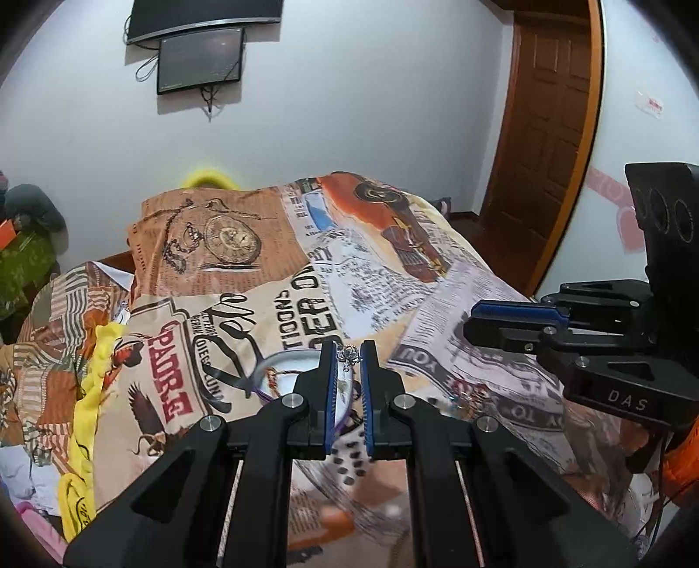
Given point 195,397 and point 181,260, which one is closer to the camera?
point 195,397

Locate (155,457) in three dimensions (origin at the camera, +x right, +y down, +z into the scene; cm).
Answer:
(-19.6, 17.7, 17.1)

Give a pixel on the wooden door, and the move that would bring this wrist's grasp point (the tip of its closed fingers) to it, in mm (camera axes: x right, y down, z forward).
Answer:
(541,122), offset (1382, -1178, 1174)

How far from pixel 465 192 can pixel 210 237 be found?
2.110 metres

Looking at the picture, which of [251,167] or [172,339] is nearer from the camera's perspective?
[172,339]

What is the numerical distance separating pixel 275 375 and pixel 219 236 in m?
0.376

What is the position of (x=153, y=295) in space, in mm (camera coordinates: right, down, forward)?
(-354, 24, 389)

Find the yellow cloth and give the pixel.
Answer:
(87, 393)

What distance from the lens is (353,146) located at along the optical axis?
1.404 m

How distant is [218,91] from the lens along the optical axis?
91.0 cm

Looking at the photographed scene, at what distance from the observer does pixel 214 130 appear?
1020mm

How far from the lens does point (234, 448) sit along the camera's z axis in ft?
0.202

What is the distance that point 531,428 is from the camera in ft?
0.599

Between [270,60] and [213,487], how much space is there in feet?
4.767

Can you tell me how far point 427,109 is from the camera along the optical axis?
1.436 meters

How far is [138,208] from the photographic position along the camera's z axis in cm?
102.6

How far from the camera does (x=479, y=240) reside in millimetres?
1986

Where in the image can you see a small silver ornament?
[348,354]

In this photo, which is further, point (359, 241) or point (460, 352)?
point (359, 241)

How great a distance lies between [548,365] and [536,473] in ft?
0.203
